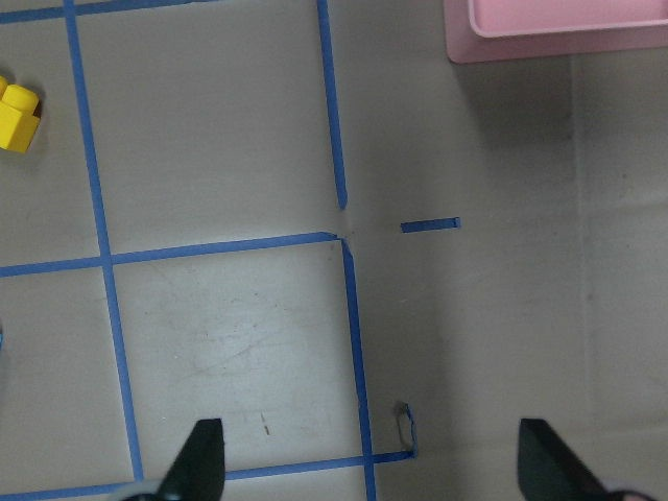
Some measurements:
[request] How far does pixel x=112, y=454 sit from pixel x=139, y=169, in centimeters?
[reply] around 29.5 centimeters
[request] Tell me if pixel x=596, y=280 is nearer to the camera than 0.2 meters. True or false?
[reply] false
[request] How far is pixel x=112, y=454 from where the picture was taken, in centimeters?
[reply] around 50.2 centimeters
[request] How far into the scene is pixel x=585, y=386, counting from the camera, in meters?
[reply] around 0.507 meters
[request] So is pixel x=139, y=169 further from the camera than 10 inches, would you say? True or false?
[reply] true
